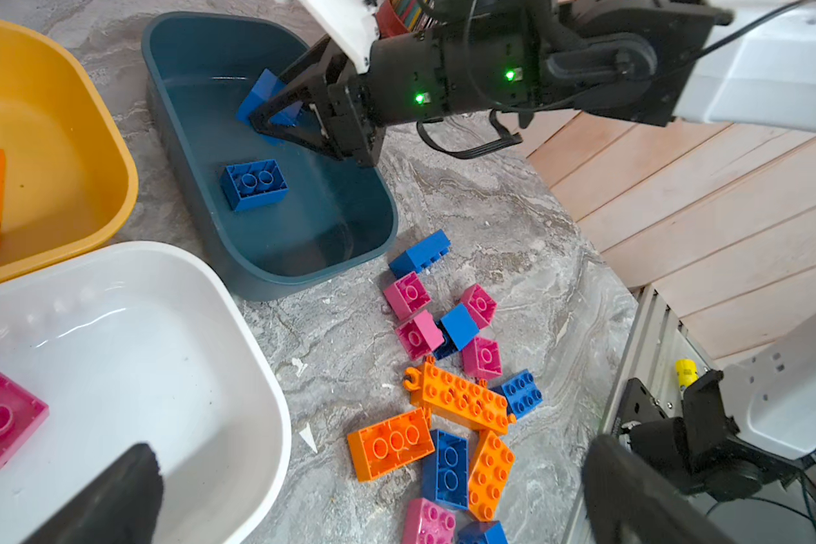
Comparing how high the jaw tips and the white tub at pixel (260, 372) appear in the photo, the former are lower.
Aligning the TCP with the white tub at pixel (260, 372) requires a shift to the left.
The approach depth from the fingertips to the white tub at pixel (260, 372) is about 0.134 metres.
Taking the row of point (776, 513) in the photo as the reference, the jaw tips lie above it.
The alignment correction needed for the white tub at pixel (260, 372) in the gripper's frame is 0.063 metres to the left and 0.109 metres down.
